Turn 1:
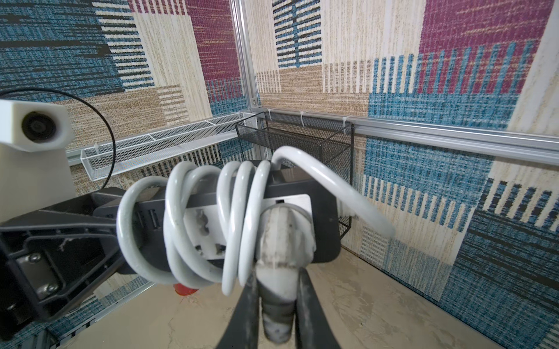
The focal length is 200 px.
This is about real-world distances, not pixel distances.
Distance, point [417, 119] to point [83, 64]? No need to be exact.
72 centimeters
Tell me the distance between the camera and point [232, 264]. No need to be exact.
10 centimeters
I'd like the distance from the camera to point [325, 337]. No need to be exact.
6 centimeters
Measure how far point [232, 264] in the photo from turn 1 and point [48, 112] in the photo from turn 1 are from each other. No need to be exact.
17 centimeters
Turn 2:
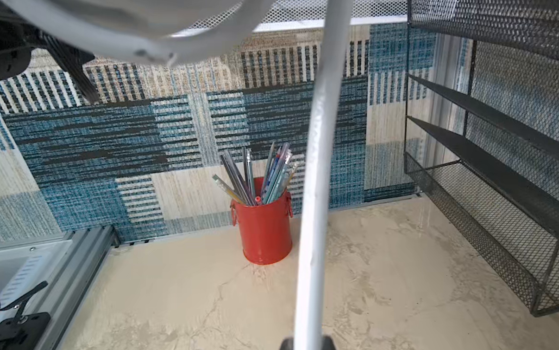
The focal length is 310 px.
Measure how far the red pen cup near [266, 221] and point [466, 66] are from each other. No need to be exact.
45 centimeters
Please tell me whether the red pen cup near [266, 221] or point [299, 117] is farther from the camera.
Point [299, 117]
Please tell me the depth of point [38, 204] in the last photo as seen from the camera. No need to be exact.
69 centimeters
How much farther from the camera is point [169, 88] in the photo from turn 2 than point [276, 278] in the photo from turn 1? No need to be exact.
54 centimeters
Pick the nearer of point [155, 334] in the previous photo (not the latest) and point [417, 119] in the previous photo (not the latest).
Point [417, 119] in the previous photo (not the latest)
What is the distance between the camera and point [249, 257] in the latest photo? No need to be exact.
56 centimeters
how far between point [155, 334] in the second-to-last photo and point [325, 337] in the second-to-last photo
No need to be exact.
61 centimeters
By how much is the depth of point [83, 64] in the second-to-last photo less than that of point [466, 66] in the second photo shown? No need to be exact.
11 centimeters
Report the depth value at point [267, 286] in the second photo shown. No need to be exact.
51 centimeters
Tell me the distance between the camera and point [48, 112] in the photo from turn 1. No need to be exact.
14 centimeters
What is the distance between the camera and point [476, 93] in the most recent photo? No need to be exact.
54 centimeters
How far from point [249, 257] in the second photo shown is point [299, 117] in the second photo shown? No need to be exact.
28 centimeters
